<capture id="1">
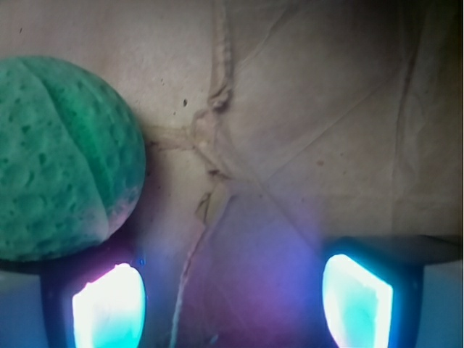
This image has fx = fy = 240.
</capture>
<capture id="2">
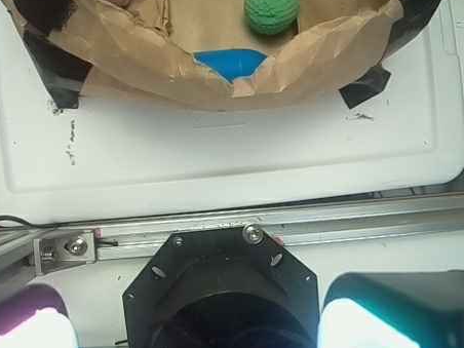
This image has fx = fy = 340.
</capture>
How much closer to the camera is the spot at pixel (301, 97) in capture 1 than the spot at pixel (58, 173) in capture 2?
179 mm
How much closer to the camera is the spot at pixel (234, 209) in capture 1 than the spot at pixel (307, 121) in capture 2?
198 mm
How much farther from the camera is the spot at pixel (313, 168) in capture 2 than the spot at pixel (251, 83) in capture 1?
192 mm
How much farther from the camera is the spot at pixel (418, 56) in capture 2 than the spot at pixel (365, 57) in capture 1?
207 mm
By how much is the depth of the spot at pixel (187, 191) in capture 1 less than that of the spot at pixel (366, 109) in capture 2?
200 mm
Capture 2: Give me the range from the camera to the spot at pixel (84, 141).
266 mm
